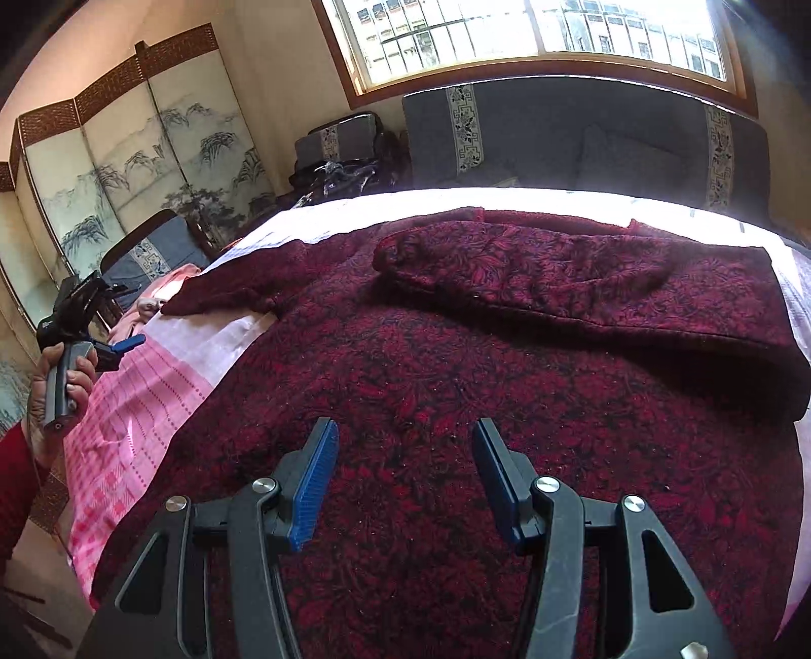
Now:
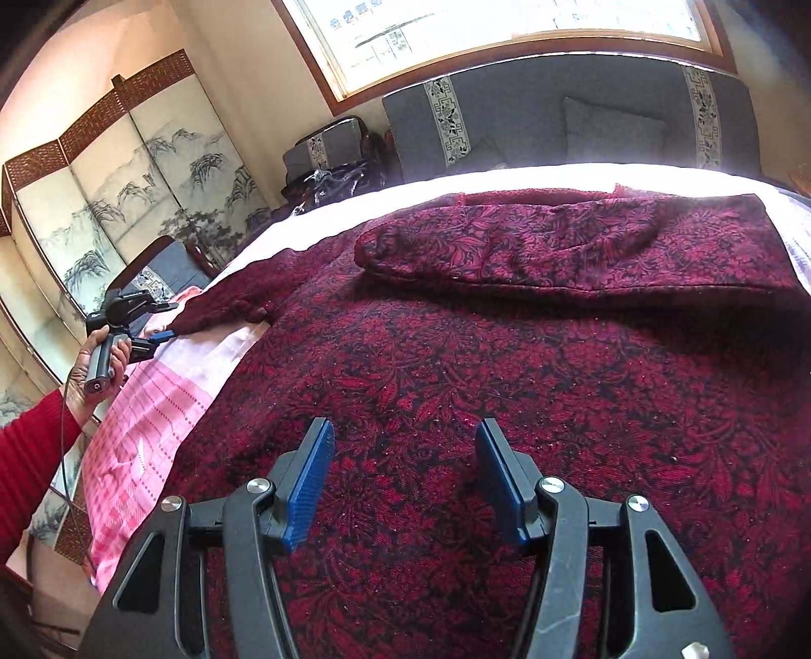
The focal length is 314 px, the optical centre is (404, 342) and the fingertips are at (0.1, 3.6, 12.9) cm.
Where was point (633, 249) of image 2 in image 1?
[645, 289]
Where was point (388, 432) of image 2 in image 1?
[405, 444]
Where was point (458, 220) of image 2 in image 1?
[479, 236]
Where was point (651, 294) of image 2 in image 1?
[659, 336]
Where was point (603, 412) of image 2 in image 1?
[607, 441]
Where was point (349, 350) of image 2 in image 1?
[367, 357]
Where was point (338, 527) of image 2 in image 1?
[354, 534]
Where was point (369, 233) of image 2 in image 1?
[390, 239]
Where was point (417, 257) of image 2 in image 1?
[437, 269]
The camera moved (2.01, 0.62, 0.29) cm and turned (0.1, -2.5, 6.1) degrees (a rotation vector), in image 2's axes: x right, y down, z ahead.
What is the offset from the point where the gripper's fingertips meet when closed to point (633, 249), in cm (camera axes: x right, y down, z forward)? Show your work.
Match in image 1: (645, 289)
Lens distortion: too large to triangulate
Estimated depth ≈ 16.2 cm
Right of the camera ≈ 15.5 cm
Down from the camera ≈ -6.3 cm
Offset = (right, down, depth) - fingertips = (15.5, -6.3, 16.2) - (0.1, 3.6, 12.9) = (15.4, -9.9, 3.3) cm
Is that point where the fingertips would close? no
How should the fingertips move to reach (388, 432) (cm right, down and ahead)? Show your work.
Match in image 1: (405, 444)
Lens distortion: small
Without the rotation = (405, 444) rotated by (-0.1, 2.5, -6.1) degrees = (430, 443)
Parallax in x = 430 - 388 = 42 px
Pixels from centre = 430 - 404 = 26 px
Depth = (focal length * move right - pixels from centre * move ahead) / parallax = (314 * 2.01 - 26 * 0.29) / 42 = (631.14 - 7.54) / 42 = 623.6 / 42 = 14.8 cm
Right of the camera ≈ -0.8 cm
Down from the camera ≈ 4.4 cm
Offset = (right, down, depth) - fingertips = (-0.8, 4.4, 14.8) - (0.1, 3.6, 12.9) = (-0.9, 0.8, 1.9) cm
Is that point where the fingertips would close? no
